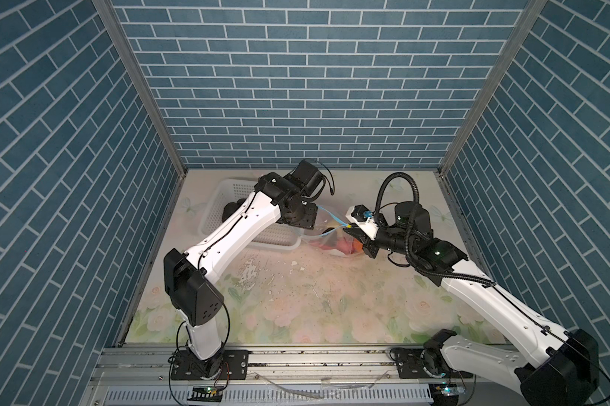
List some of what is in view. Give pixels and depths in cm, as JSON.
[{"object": "pink toy fruit", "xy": [346, 244], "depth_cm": 79.1}]
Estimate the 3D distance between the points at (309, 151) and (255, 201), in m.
0.713
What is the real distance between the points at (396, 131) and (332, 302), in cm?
70.9
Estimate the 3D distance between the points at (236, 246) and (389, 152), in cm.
91.2
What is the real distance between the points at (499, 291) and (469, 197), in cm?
70.9
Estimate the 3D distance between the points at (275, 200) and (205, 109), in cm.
68.6
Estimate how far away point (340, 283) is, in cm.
90.8
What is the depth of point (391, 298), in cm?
87.6
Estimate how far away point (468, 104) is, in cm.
102.4
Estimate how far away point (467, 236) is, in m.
1.070
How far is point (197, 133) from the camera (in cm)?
112.1
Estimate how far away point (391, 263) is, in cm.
66.1
